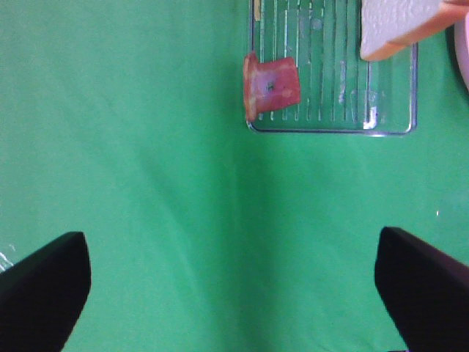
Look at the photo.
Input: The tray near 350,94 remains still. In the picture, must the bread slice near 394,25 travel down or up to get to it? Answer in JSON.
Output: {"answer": "down"}
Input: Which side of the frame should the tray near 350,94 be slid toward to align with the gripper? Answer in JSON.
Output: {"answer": "left"}
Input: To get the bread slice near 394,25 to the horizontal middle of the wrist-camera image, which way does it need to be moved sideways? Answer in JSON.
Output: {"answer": "left"}
